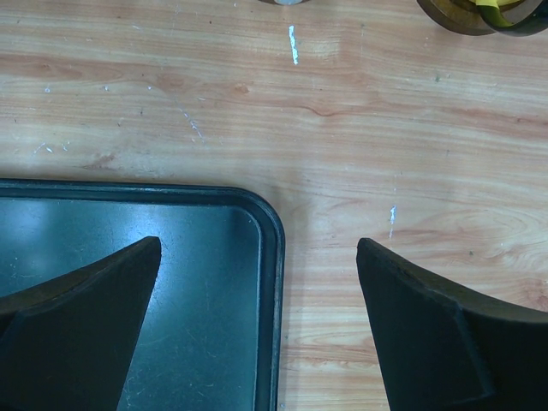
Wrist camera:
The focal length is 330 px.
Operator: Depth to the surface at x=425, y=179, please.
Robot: 24.8 cm
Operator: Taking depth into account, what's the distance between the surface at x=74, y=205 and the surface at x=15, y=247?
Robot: 5.2 cm
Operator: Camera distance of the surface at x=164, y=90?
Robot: 23.0 cm
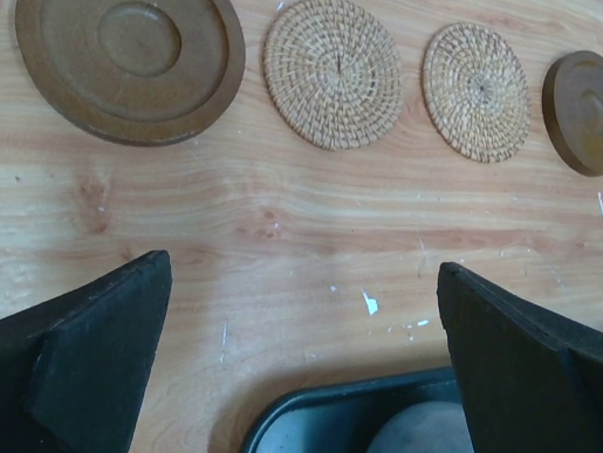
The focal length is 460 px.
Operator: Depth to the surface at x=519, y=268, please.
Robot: 34.1 cm
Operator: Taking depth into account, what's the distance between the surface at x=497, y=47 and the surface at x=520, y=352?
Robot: 32.0 cm
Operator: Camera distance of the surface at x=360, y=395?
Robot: 25.4 cm
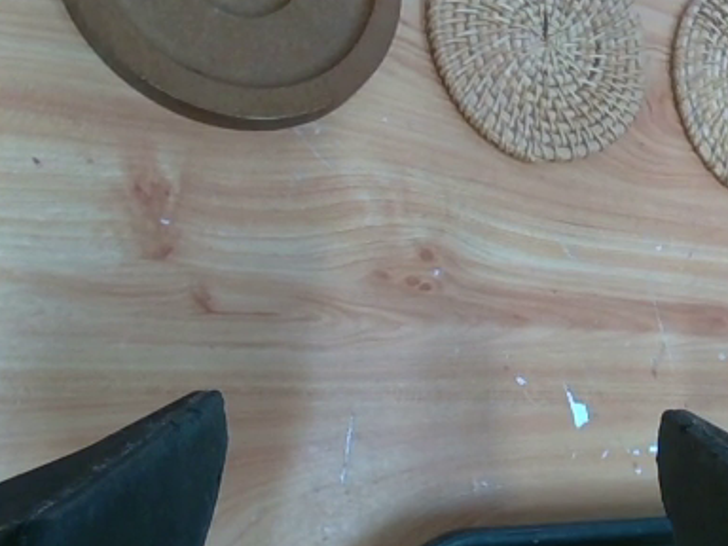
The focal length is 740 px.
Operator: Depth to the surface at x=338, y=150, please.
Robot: 25.7 cm
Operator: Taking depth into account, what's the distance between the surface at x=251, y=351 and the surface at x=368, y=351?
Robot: 3.9 cm
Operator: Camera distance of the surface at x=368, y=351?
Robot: 25.0 cm
